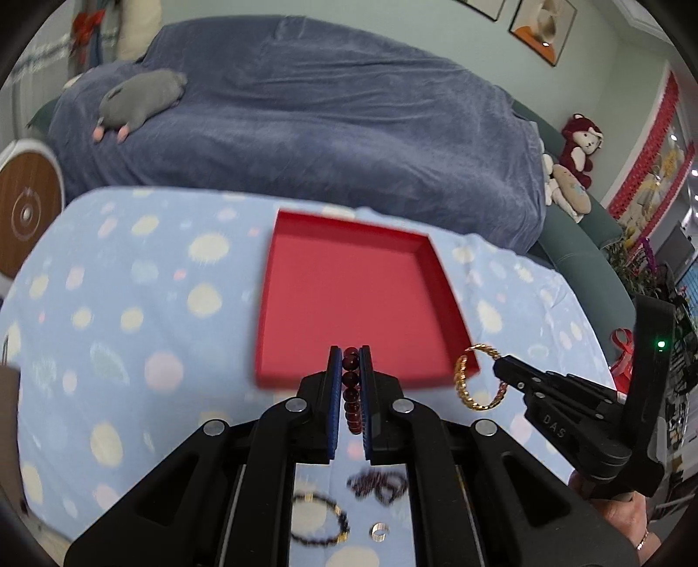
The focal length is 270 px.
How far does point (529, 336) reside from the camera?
1.321ft

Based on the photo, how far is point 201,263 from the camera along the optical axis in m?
0.324

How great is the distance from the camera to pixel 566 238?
3.286 ft

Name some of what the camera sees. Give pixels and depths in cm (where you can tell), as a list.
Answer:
- red tray (349, 301): 35.1 cm
- dark red bead bracelet (351, 395)

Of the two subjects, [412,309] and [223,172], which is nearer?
[412,309]

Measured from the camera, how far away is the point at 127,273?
0.274 metres

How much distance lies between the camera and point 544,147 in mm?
1409

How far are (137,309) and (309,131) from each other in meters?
0.818

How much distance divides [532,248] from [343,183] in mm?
1023

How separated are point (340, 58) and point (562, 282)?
125.1cm

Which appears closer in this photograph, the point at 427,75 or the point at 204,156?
the point at 204,156

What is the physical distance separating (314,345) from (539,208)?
4.447ft

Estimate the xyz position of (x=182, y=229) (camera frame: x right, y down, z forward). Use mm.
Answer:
(-261, -84, 354)

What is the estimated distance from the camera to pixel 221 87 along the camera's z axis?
2.888ft

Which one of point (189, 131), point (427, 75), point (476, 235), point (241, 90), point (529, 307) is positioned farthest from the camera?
point (427, 75)

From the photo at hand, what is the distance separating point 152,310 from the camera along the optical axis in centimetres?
25.8

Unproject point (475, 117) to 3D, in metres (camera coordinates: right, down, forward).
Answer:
(0.658, -0.867, 1.100)

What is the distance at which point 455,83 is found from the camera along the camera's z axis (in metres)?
1.078
